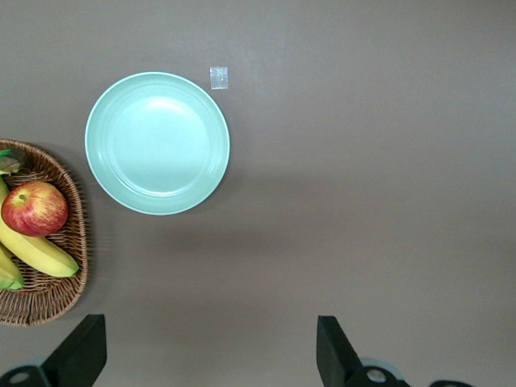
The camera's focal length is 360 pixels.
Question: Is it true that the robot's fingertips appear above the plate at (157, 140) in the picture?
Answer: No

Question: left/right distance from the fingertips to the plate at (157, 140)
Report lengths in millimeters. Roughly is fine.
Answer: Left: 102 mm

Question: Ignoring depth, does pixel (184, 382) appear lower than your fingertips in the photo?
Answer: Yes

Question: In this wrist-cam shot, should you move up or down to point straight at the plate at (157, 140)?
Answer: Up

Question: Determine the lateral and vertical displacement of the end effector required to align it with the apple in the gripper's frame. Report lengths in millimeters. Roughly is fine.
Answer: Left: 248 mm; up: 9 mm

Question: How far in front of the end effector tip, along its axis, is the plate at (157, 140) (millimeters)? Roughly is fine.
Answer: 358 mm

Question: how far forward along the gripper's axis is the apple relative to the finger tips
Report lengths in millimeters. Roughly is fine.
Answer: 293 mm

